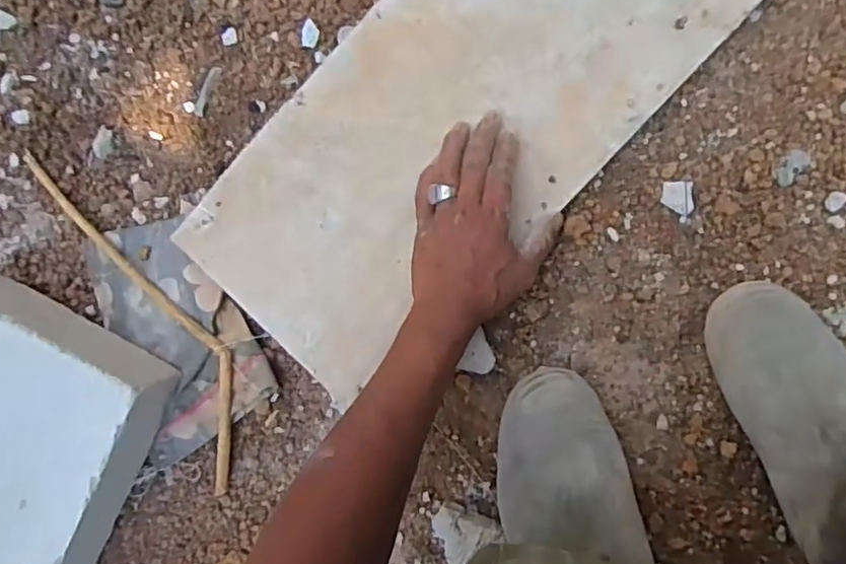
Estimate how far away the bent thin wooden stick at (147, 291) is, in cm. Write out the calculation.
Edge pixels: (27, 150), (225, 495)
Physical span ≈ 37.5 cm
Span in pixels = sqrt((225 - 27)^2 + (495 - 150)^2) = 398 px
Focal length ≈ 600 px
Depth = focal length * physical span / span in pixels = 600 * 37.5 / 398 = 56.5 cm
